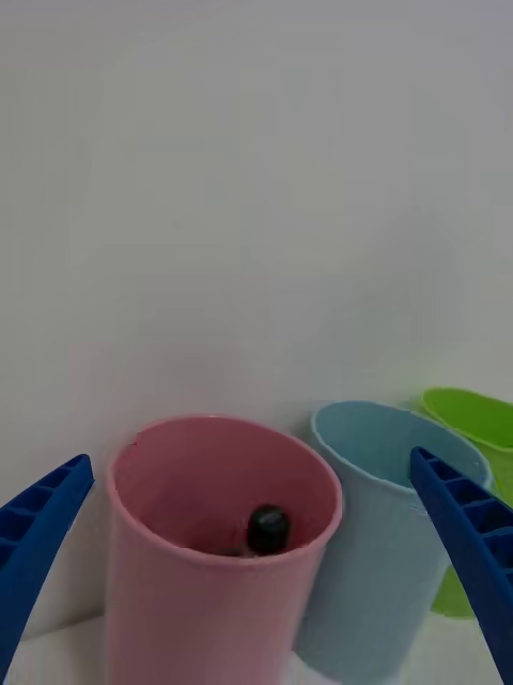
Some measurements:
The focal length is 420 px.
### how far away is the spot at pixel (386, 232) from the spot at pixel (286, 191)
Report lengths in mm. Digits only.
127

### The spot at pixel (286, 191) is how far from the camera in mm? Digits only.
356

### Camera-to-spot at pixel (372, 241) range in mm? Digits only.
418

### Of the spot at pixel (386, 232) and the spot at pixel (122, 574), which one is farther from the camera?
spot at pixel (386, 232)

